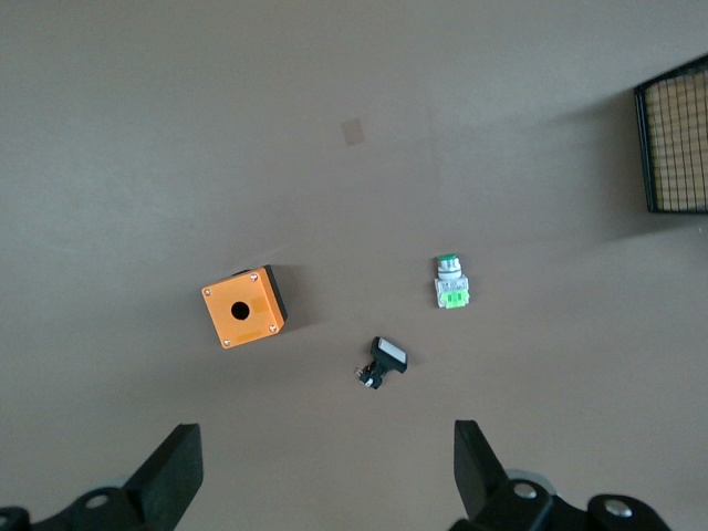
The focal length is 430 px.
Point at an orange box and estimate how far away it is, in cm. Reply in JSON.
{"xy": [245, 303], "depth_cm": 49.4}
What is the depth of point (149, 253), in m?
0.550
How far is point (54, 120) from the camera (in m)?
0.525
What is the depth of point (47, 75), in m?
0.517
